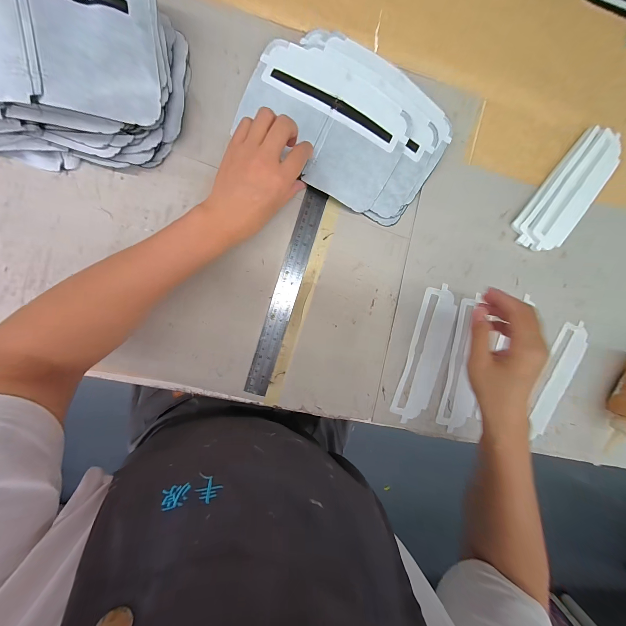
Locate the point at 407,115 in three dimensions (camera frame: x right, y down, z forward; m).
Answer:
(0.114, -0.238, 0.318)

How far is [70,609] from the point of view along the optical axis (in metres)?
0.122

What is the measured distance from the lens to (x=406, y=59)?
1.086 ft

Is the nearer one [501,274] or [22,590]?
[22,590]

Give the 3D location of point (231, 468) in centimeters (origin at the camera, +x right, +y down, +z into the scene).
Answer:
(-6.5, 12.5, 21.2)

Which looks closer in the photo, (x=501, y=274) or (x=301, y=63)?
(x=301, y=63)

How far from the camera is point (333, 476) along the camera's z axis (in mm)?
261

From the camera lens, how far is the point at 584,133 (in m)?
0.363

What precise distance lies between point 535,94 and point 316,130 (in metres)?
0.305

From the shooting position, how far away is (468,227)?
14.09 inches

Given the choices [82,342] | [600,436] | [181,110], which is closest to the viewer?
[82,342]

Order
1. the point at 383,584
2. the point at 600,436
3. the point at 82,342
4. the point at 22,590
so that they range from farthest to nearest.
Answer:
1. the point at 600,436
2. the point at 82,342
3. the point at 383,584
4. the point at 22,590

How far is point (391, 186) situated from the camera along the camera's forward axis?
0.334 meters

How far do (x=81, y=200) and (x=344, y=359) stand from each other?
0.370 meters

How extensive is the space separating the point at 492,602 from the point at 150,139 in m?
0.576

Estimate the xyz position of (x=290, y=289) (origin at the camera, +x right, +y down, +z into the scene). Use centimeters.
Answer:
(-2.9, -3.0, 34.1)

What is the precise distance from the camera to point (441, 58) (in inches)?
13.23

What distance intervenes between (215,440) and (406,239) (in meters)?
0.322

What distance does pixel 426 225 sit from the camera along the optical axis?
35.3 cm

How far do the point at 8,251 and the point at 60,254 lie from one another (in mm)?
56

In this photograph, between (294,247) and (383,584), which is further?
(294,247)

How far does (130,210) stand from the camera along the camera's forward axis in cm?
31.4

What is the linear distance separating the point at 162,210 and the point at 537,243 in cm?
48.6
